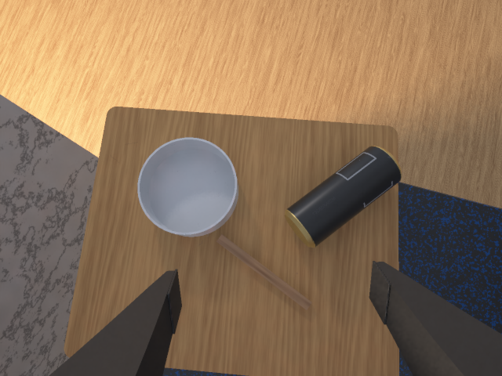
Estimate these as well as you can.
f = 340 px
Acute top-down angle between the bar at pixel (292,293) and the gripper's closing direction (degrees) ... 39
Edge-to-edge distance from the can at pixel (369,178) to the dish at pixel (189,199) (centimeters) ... 5.8
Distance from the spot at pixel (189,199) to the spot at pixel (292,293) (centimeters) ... 16.5
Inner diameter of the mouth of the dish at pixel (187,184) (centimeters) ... 10.9
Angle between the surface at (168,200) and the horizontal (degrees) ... 0
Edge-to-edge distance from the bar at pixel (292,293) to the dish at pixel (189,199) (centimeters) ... 0.9
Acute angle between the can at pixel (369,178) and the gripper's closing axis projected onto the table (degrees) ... 34
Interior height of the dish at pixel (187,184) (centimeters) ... 3.4
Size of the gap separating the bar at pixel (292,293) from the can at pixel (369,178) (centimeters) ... 4.9
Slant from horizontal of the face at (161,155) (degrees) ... 89
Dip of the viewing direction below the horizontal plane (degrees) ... 78
